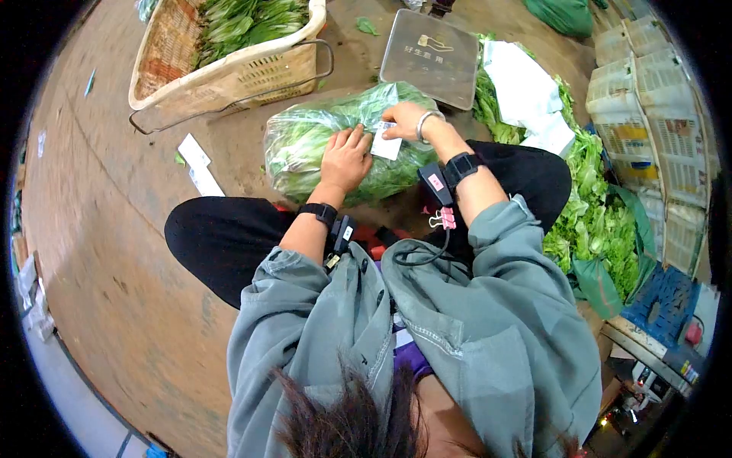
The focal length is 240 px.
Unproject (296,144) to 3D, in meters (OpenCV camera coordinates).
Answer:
(-0.142, -0.166, 0.420)

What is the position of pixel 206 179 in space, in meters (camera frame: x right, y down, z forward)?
(-0.534, -0.165, 0.617)

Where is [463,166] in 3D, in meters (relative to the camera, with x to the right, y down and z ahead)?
(0.136, -0.093, 0.314)

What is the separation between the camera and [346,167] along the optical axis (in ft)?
1.345

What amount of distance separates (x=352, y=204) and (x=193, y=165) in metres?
0.590

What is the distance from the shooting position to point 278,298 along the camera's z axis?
0.247 m

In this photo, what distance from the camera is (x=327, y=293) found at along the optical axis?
259mm

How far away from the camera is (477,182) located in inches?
12.08

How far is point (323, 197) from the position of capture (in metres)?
0.384

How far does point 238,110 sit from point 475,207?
69.3 centimetres

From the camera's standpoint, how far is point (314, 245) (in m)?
0.346

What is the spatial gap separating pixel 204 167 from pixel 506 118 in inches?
41.46

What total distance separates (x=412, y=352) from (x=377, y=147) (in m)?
0.362

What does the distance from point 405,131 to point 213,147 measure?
24.63 inches

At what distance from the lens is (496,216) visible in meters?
0.285

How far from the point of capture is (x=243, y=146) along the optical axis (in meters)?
0.626

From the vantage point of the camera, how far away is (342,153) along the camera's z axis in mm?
405
